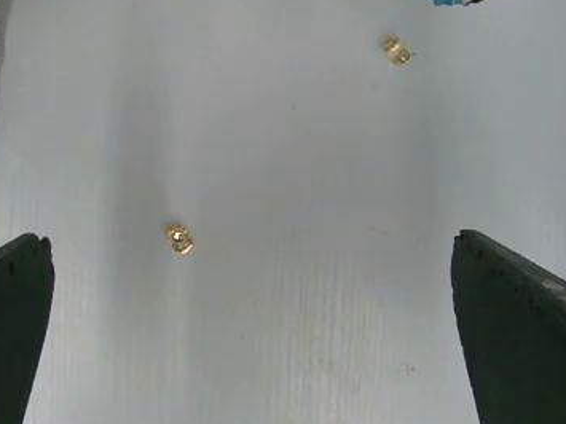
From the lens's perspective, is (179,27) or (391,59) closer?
(179,27)

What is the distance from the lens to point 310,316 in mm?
331

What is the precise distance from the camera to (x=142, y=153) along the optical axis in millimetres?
317

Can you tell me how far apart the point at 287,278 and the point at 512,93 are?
0.152 meters

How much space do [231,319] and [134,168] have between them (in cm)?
8.3

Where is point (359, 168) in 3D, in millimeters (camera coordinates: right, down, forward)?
(37, -22, 339)

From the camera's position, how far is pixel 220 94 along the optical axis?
326 millimetres

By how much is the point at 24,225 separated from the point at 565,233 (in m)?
0.266

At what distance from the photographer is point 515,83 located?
358mm

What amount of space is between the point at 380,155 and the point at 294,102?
5.0 centimetres

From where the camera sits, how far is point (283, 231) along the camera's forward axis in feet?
1.081

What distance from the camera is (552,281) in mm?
114

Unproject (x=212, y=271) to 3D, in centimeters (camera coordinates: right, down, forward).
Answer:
(-3.3, 2.7, 32.2)

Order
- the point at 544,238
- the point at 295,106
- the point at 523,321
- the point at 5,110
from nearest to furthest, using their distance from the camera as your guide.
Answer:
1. the point at 523,321
2. the point at 5,110
3. the point at 295,106
4. the point at 544,238

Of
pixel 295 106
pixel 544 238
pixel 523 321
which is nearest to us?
pixel 523 321

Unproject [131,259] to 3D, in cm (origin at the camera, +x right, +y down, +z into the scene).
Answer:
(-6.9, 2.1, 31.4)

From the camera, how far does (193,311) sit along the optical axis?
12.57 inches

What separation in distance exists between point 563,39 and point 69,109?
257 millimetres

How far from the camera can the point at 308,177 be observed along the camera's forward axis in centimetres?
33.3

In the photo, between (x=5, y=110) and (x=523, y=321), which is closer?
(x=523, y=321)

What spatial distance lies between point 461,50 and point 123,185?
0.184 metres

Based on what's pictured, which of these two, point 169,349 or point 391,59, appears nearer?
point 169,349

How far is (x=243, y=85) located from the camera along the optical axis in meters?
0.328
